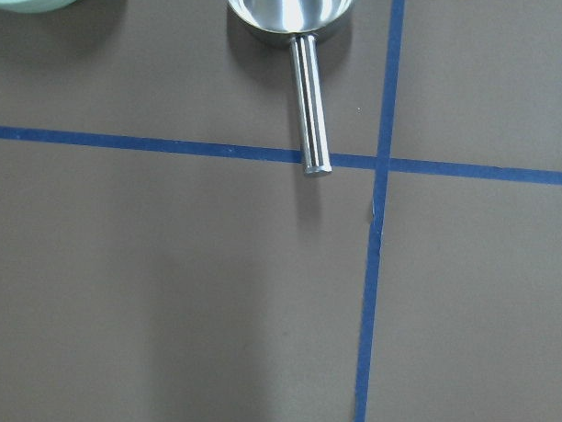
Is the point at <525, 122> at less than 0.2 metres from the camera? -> no
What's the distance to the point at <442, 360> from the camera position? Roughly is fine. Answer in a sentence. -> The distance between the camera and the point at <442, 360> comes out to 0.33 metres.
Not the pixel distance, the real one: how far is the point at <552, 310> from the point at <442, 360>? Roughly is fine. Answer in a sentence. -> The straight-line distance between the point at <552, 310> and the point at <442, 360> is 0.09 metres.
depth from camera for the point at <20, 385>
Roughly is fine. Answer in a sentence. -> The point at <20, 385> appears at a camera distance of 0.34 metres.
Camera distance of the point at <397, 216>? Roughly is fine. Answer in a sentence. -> The camera is separated from the point at <397, 216> by 0.33 metres.
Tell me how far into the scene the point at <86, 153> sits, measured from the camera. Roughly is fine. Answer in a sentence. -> The distance between the lens and the point at <86, 153> is 0.33 metres.
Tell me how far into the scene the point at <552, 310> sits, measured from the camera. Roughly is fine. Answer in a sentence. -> Relative to the camera, the point at <552, 310> sits at a depth of 0.32 metres.
